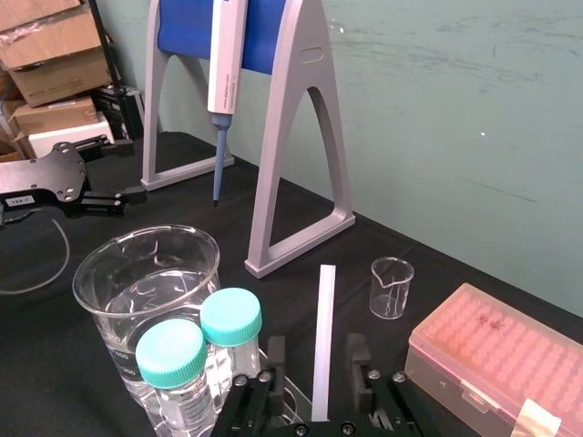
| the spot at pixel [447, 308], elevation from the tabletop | 5.4 centimeters |
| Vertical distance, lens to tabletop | 27.4 centimeters |
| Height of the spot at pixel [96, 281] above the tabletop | 10.5 centimeters |
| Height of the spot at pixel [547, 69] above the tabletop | 17.2 centimeters |
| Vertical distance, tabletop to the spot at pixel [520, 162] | 3.3 centimeters |
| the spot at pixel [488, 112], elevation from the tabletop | 9.9 centimeters |
